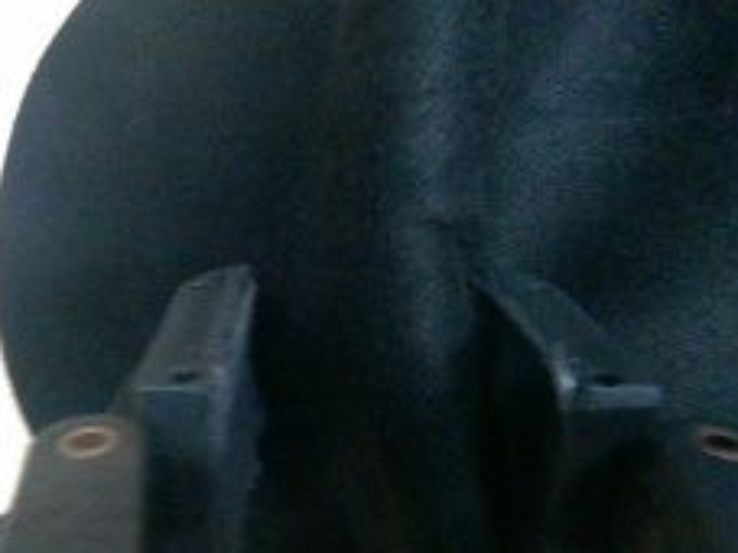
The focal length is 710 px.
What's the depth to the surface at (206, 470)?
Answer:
Along the camera's viewing axis, the surface at (206, 470) is 0.077 m out.
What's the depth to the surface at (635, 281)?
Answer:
Along the camera's viewing axis, the surface at (635, 281) is 0.161 m out.
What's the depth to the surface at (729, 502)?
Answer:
Along the camera's viewing axis, the surface at (729, 502) is 0.065 m out.
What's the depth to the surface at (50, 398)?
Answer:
Along the camera's viewing axis, the surface at (50, 398) is 0.131 m out.
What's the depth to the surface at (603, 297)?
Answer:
Along the camera's viewing axis, the surface at (603, 297) is 0.158 m out.
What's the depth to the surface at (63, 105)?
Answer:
Along the camera's viewing axis, the surface at (63, 105) is 0.129 m out.
